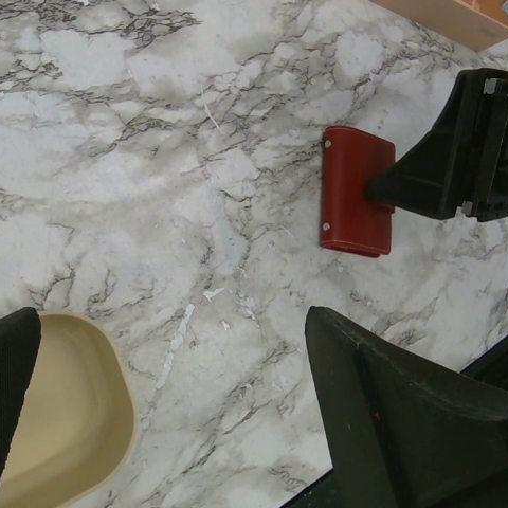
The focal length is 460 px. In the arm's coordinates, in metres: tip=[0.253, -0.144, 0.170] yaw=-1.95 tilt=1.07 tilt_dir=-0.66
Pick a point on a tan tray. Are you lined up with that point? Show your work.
Tan tray: pixel (73, 438)
Where the gripper would land if lowered vertically: (77, 317)
Error right in the picture ≈ 0.007 m
Error up in the picture ≈ -0.075 m
Picture right, in the arm's axes = (cos(yaw), sin(yaw)) = (cos(-1.95), sin(-1.95)) = (-0.370, -0.929)
Picture up, in the arm's axes = (-sin(yaw), cos(yaw)) = (0.929, -0.370)
Move = error right * picture right + error up * picture up = 0.007 * (-0.370, -0.929) + (-0.075) * (0.929, -0.370) = (-0.072, 0.021) m
Goal = tip + move = (0.253, -0.144) + (-0.072, 0.021) = (0.181, -0.123) m
Distance to move = sqrt((-0.072)^2 + 0.021^2) = 0.075 m
Lined up (within 0.02 m)? 0.075 >= 0.02, so no
